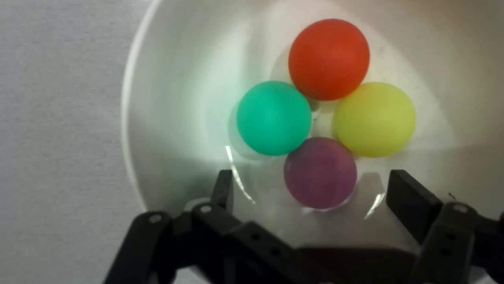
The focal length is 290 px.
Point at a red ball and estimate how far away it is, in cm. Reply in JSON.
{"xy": [328, 59], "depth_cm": 13.4}
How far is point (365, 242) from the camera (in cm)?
16.4
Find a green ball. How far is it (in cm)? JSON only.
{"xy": [273, 118], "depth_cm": 14.1}
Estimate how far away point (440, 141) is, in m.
0.158
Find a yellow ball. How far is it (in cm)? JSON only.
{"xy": [374, 120], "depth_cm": 14.4}
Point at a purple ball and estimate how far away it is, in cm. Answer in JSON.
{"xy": [320, 173], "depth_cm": 15.4}
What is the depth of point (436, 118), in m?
0.159
